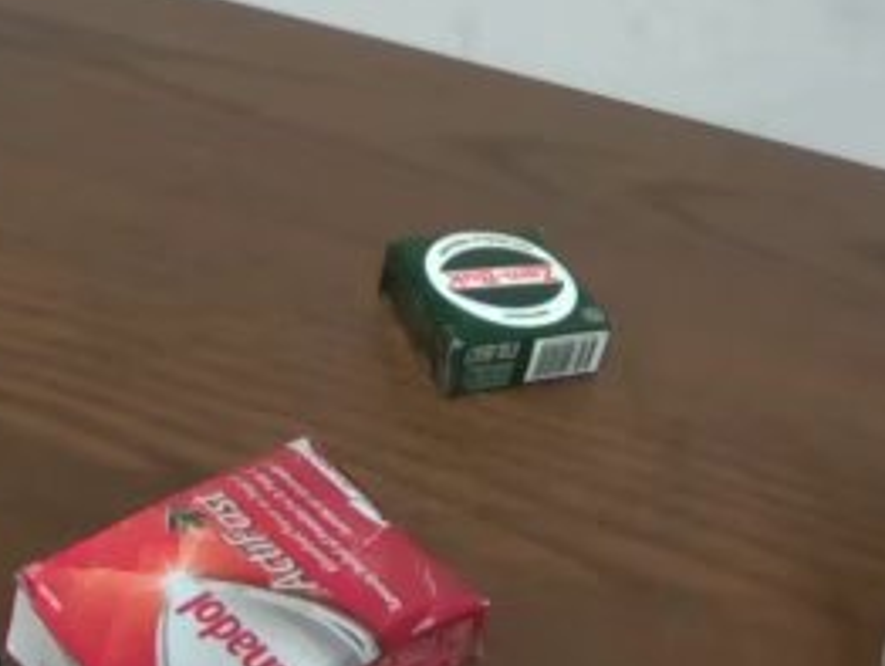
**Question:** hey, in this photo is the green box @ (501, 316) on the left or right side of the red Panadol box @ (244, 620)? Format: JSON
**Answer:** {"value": "right"}

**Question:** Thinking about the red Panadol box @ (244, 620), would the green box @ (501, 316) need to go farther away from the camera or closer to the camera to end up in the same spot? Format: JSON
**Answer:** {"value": "closer"}

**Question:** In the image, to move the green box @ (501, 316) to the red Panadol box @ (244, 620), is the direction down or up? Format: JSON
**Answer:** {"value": "down"}

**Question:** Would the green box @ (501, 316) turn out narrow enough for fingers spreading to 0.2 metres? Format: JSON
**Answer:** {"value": true}

